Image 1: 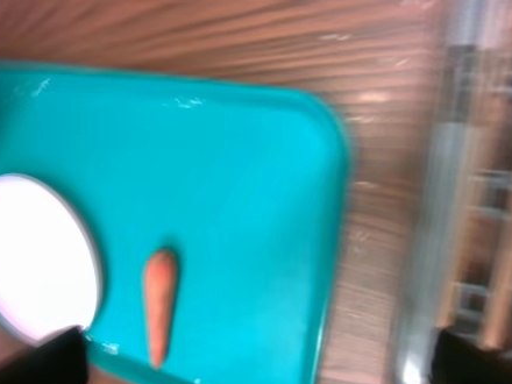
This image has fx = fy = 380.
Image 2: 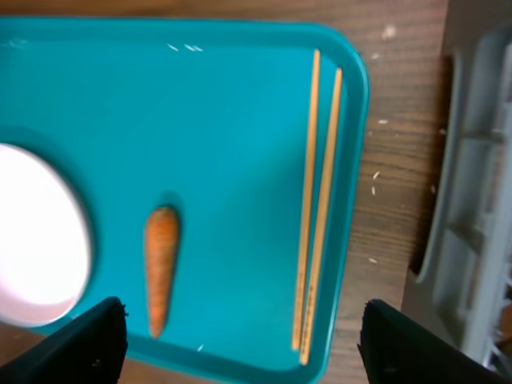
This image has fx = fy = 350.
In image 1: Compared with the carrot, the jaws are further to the right in the image.
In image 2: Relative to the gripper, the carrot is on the left.
